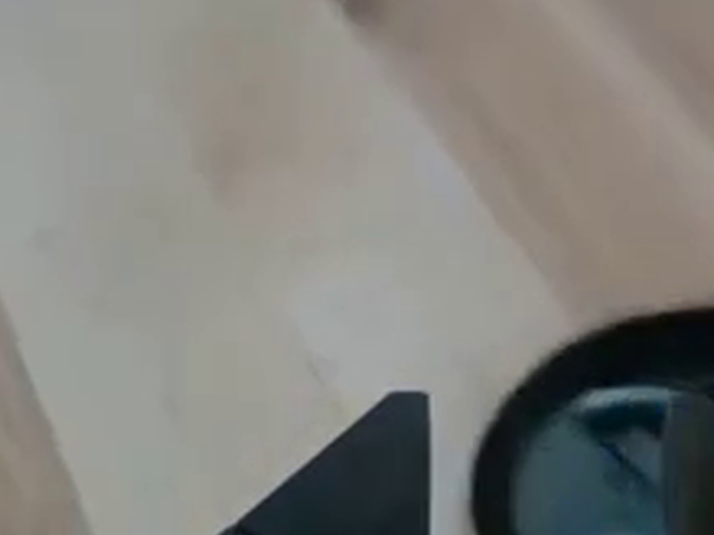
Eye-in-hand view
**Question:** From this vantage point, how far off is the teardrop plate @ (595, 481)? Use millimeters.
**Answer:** 160 millimeters

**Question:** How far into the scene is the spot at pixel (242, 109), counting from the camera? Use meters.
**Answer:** 0.225 meters

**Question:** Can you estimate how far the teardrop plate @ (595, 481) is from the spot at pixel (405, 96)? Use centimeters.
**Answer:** 9.6 centimeters

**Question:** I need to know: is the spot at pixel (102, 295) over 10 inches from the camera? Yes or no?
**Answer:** no

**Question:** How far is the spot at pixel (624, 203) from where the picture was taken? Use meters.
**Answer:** 0.200 meters

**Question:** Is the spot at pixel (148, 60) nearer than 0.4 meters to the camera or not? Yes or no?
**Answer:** yes

